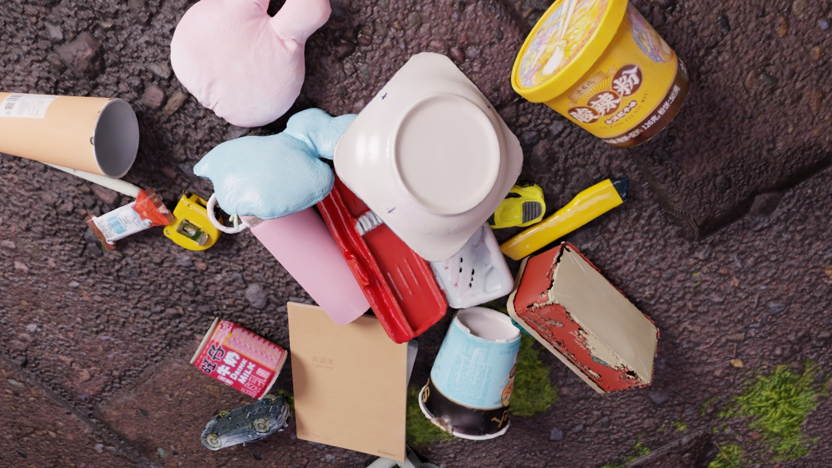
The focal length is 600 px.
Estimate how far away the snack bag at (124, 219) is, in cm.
64.4
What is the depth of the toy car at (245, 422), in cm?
76.4
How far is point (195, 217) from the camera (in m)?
0.635
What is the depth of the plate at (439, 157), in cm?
55.8
